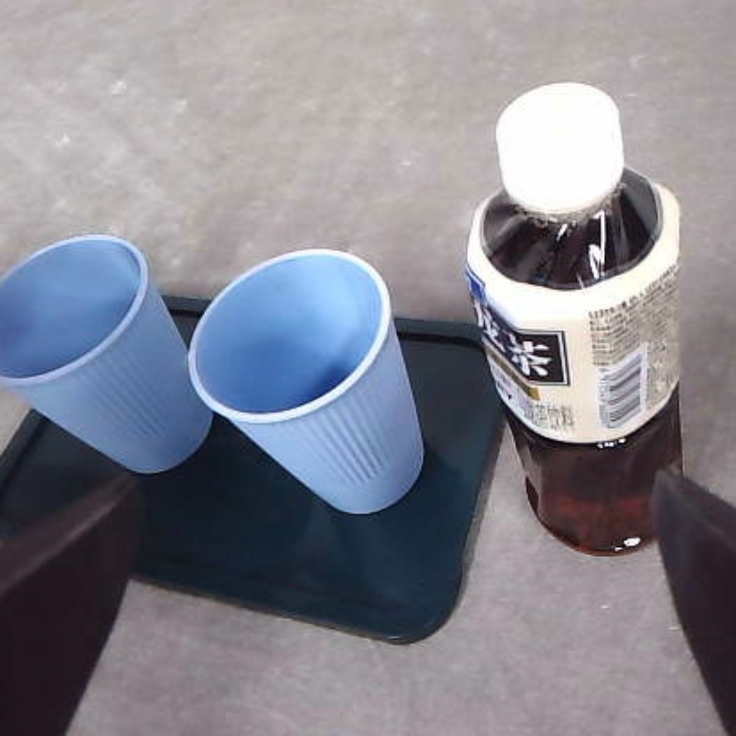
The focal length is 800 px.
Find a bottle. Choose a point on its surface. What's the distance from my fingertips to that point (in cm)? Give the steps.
Where the fingertips would meet: pixel (402, 499), depth ≈ 12.3 cm
Bottle: pixel (573, 248), depth ≈ 21.0 cm
Ahead = object depth − fingertip depth = 21.0 − 12.3 = 8.7 cm
Right of the fingertips ≈ 4.5 cm
Down from the fingertips ≈ -4.5 cm
Distance = √(ahead² + right² + down²) = √(8.7² + 4.5² + (-4.5)²) = 10.8 cm
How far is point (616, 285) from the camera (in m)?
0.21
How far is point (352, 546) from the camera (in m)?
0.36
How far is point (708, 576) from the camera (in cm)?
10.3
